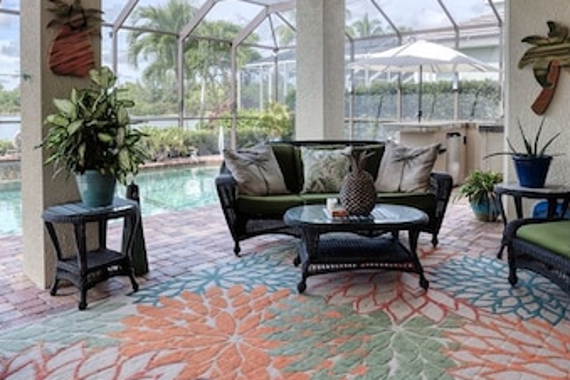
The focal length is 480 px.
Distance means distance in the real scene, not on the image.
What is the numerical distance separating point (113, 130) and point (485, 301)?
8.85 ft

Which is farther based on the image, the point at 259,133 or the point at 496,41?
the point at 259,133

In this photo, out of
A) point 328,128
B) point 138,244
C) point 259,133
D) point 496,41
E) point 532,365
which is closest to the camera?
point 532,365

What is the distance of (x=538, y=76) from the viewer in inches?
171

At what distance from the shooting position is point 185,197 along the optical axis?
7.19 m

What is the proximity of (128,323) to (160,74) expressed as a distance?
7.55 metres

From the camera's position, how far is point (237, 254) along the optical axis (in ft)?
13.9

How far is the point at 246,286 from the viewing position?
353 cm

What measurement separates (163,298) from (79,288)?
20.9 inches

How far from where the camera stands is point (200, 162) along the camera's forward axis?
10.1m

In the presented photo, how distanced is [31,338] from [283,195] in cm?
224

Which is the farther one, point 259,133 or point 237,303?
point 259,133

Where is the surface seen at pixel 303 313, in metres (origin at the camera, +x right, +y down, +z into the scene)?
(0.12, 0.73, 3.07)

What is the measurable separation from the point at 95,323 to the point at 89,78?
1786mm

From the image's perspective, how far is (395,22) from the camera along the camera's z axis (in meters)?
8.63

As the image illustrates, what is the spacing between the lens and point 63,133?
3128 millimetres

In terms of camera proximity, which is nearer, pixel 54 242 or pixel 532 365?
pixel 532 365

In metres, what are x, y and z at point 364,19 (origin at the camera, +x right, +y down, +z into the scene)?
(1.55, -3.37, 9.01)

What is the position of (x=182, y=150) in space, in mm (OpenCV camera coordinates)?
(-2121, -870, 9957)

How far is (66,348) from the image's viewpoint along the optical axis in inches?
105

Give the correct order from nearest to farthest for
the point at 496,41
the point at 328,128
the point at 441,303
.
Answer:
the point at 441,303 → the point at 328,128 → the point at 496,41

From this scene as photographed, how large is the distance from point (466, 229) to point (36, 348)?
3.96 m

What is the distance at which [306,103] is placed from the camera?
6.06m
